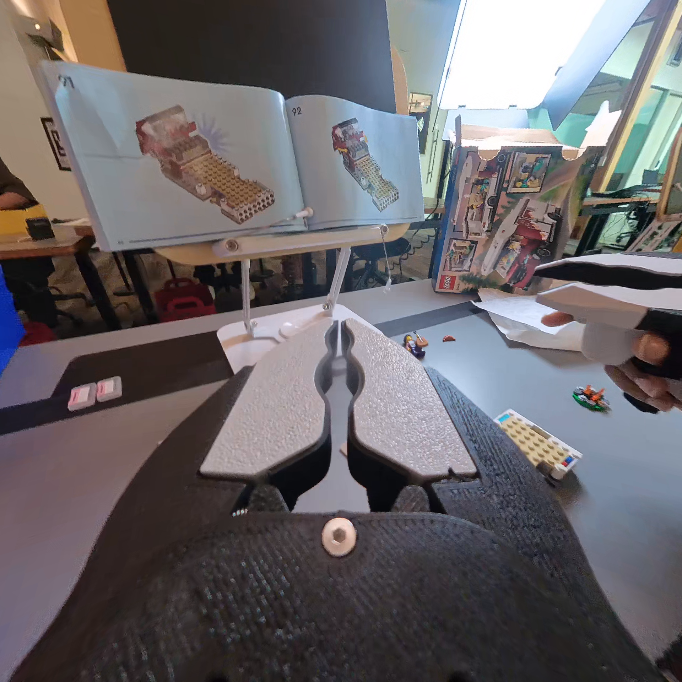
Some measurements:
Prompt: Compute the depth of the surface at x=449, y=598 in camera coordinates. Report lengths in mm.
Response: 43

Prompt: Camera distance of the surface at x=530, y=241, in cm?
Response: 53.7

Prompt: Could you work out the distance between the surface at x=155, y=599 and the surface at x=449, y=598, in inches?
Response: 1.7

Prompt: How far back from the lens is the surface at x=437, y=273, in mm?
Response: 612

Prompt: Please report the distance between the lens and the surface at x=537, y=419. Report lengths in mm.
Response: 303

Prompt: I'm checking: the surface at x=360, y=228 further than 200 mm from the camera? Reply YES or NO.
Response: YES

